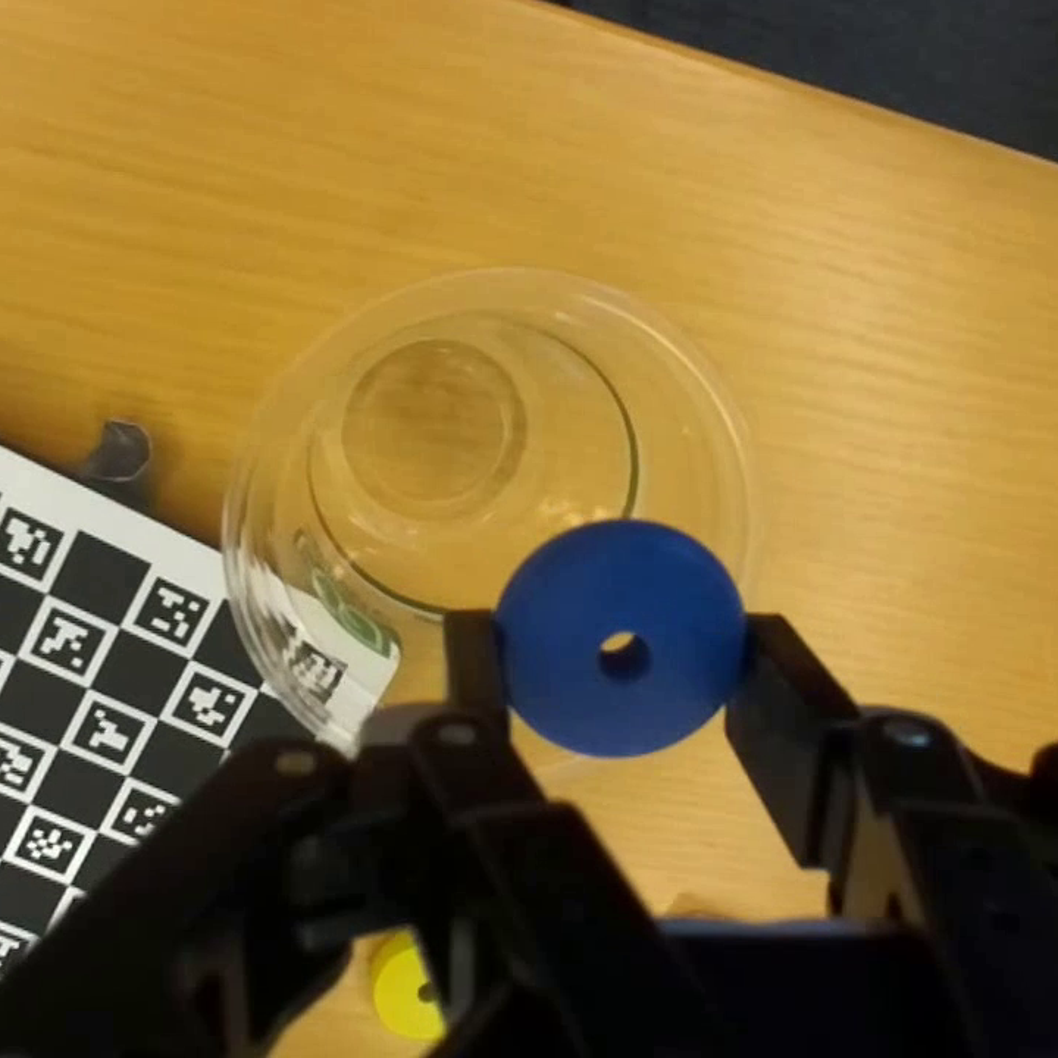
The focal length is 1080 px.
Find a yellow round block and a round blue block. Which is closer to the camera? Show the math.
Yellow round block: pixel (401, 986), depth ~ 33.0 cm
Round blue block: pixel (617, 607), depth ~ 15.7 cm
Depths: 15.7 < 33.0
Closer to the camera: round blue block
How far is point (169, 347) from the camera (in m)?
0.27
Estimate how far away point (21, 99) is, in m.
0.25
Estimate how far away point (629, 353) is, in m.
0.27
